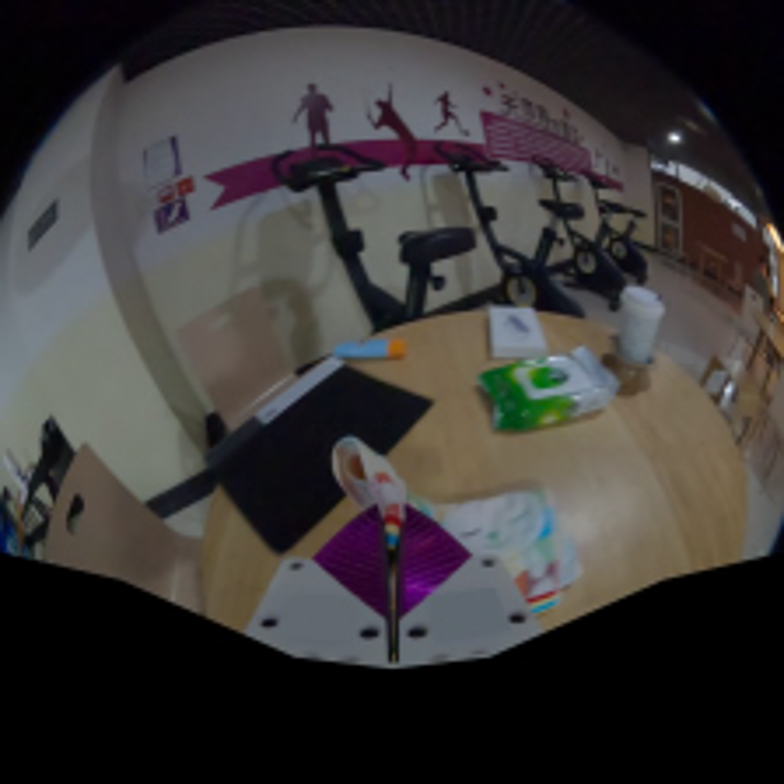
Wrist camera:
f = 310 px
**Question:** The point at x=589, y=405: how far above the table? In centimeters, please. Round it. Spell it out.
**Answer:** two centimetres

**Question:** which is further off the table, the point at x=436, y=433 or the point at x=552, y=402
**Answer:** the point at x=552, y=402

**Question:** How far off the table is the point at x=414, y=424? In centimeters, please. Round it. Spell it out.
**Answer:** zero centimetres

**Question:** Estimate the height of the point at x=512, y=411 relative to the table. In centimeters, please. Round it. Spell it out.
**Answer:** two centimetres

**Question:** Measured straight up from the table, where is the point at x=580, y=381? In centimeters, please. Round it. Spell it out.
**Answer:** four centimetres

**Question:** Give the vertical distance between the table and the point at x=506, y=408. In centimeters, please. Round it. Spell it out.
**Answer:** two centimetres

